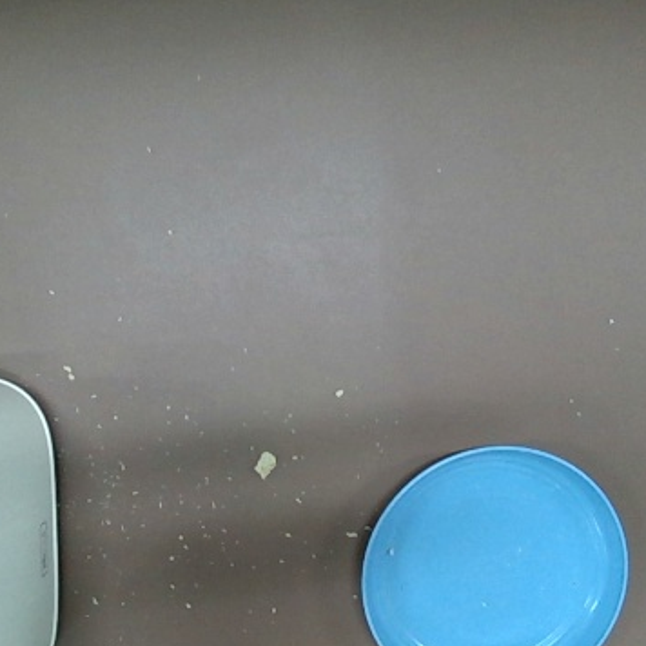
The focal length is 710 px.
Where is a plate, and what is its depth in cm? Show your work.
Pixel: (498, 557)
Edge pixels: (363, 574), (626, 574)
Size in the image = 626 − 363 = 263 px
Physical size ≈ 19.6 cm
Depth = focal length × physical size ÷ size in the image = 710 × 19.6 ÷ 263 = 52.9 cm
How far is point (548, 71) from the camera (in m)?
0.483
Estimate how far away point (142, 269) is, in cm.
49.3
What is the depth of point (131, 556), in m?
0.526
